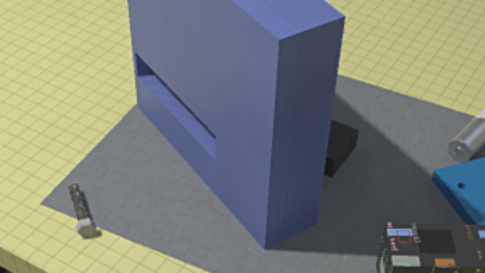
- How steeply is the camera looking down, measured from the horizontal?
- 41°
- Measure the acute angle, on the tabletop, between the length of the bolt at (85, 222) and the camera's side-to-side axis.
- 70°
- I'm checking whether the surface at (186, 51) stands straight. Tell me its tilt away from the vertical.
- 0°
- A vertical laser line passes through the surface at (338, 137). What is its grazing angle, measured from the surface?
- 90°
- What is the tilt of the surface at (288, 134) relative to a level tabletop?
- 90°
